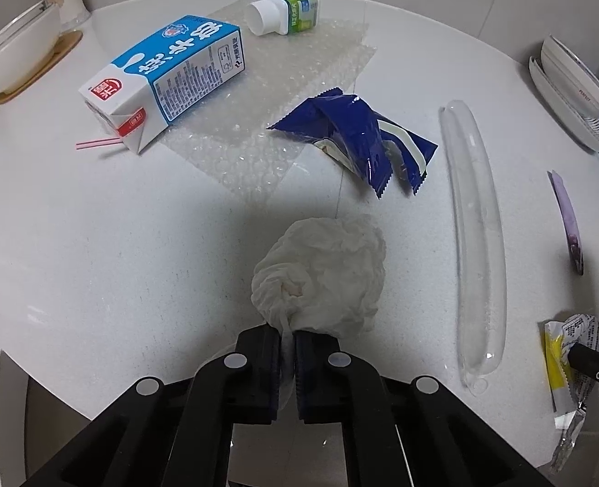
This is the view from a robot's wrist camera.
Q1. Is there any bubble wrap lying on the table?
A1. Yes, a sheet of clear bubble wrap is lying on the table.

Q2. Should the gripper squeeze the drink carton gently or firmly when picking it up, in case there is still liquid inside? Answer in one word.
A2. Gently

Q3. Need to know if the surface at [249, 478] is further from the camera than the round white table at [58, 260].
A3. Nope.

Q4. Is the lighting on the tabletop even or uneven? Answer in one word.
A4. Uneven

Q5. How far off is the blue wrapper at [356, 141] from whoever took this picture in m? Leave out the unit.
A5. 0.128

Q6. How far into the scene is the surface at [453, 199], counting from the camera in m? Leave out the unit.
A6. 0.165

